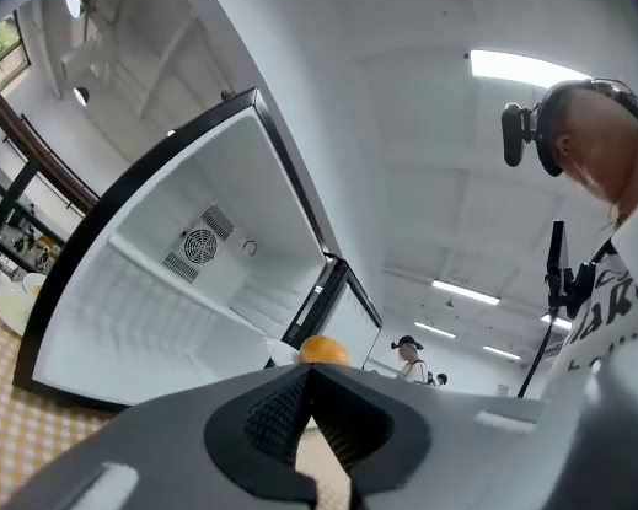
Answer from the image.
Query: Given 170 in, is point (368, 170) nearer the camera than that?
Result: yep
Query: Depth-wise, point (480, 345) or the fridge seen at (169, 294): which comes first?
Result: the fridge seen at (169, 294)
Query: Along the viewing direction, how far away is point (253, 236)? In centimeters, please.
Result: 50.7 cm
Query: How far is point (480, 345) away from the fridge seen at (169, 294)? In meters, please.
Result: 7.573 m
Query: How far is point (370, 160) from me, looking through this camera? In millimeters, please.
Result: 2408 mm
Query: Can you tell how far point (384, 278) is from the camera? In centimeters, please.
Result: 462.5 cm
